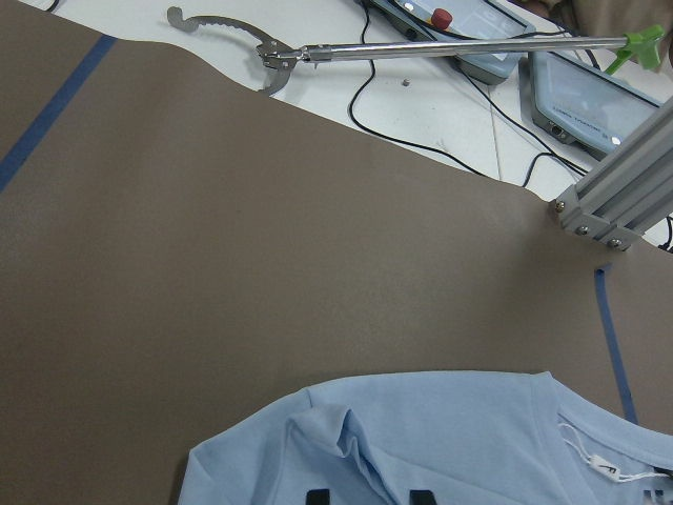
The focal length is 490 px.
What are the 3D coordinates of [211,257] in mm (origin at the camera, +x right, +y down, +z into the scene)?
(-69, 1, 272)

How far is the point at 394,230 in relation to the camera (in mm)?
334

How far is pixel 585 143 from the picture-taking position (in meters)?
0.682

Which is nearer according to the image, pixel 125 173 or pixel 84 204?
pixel 84 204

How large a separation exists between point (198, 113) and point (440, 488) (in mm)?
270

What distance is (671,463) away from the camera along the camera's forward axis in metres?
0.308

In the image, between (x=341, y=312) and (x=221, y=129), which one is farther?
(x=221, y=129)

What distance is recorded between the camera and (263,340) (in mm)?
255

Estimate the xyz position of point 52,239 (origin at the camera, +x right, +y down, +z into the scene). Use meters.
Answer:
(-0.143, -0.008, 0.245)

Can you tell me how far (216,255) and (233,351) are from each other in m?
0.058

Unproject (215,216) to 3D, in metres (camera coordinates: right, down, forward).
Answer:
(-0.072, -0.023, 0.287)

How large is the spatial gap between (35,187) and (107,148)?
47 mm

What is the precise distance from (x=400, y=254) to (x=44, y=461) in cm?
22.1

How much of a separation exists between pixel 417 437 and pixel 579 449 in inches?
4.24

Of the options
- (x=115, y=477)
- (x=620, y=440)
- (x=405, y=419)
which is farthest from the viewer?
(x=620, y=440)

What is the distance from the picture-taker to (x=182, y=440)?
0.216 metres

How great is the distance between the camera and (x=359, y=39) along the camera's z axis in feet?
2.192

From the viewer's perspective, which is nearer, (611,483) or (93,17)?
(611,483)

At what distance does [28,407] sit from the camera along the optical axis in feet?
0.661

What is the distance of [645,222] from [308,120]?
10.74 inches

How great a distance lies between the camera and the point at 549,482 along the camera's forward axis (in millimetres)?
268

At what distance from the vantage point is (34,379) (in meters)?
0.208

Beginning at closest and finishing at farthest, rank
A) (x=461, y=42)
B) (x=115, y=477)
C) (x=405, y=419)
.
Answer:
1. (x=115, y=477)
2. (x=405, y=419)
3. (x=461, y=42)
